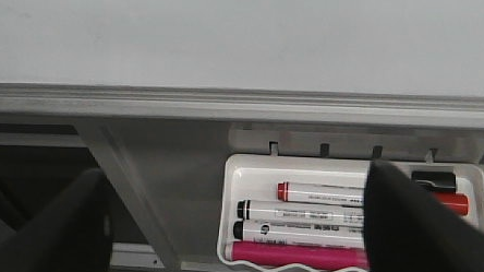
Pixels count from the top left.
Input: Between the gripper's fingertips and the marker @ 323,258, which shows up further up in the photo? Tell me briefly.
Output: The gripper's fingertips are further up in the photo.
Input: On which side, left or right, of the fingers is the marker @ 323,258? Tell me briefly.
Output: Right, that's it.
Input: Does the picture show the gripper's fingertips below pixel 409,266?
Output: No.
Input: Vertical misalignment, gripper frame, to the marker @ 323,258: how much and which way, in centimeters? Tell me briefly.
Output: You need 20.0 cm down.
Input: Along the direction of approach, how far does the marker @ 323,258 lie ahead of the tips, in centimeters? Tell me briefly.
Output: Still 21.3 cm.
